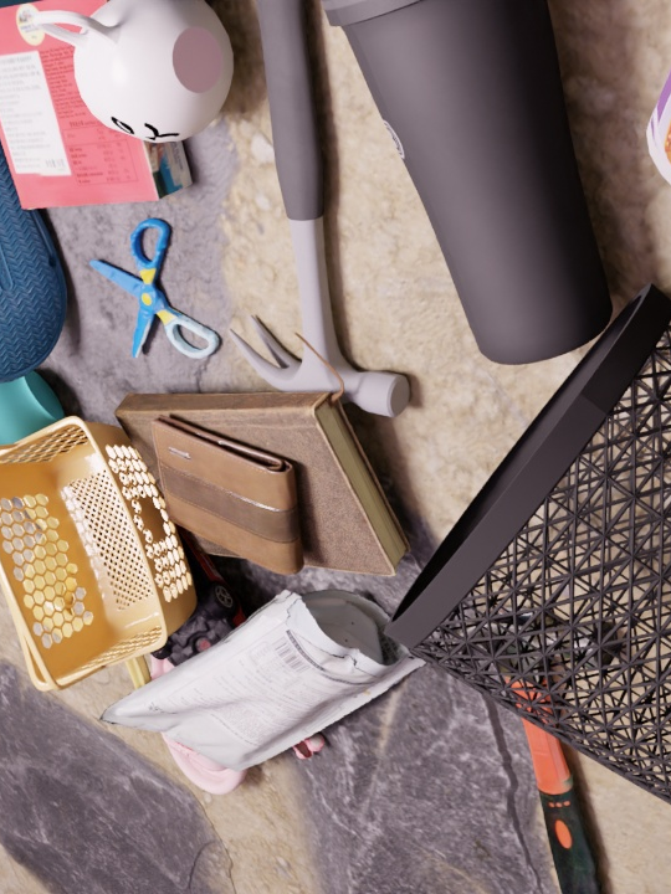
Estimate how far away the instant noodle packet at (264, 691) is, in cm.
92.6
